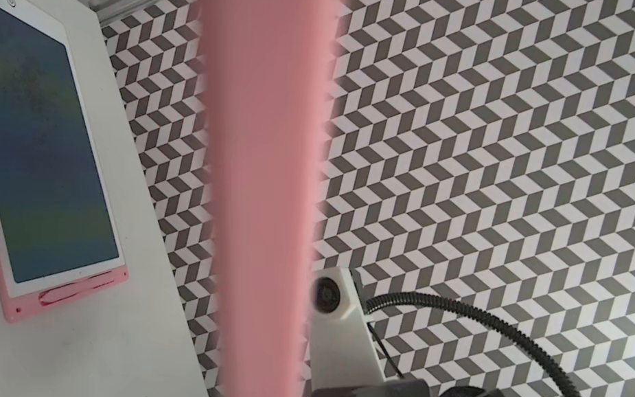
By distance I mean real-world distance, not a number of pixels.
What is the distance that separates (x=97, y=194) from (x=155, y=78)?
0.245m

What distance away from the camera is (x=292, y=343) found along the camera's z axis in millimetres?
53

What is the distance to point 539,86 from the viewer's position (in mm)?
689

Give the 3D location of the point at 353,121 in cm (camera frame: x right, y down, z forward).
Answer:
(4.6, -10.6, 69.2)

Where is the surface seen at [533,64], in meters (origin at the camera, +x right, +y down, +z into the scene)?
(0.275, -0.171, 0.686)

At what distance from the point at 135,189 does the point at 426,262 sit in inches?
16.56

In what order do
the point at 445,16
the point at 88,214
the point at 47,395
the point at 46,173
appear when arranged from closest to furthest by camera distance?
1. the point at 47,395
2. the point at 46,173
3. the point at 88,214
4. the point at 445,16

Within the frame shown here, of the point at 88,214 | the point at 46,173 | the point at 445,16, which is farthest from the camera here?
the point at 445,16

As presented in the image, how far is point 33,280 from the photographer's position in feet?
1.104

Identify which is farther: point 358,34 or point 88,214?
point 358,34

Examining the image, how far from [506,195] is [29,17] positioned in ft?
2.091

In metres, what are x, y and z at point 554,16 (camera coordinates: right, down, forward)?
(0.300, -0.230, 0.680)

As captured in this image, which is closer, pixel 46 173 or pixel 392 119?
pixel 46 173

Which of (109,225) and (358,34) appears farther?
(358,34)

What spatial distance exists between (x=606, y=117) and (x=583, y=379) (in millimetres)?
314

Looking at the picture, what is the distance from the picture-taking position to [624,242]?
0.702 m

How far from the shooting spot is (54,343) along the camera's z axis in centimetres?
35.3

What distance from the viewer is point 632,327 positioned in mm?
709

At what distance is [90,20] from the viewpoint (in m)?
0.614

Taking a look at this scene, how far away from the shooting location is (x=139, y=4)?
25.47 inches

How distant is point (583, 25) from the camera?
0.681 meters

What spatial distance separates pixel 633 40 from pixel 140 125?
668 mm

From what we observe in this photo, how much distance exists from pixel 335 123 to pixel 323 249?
0.173 m
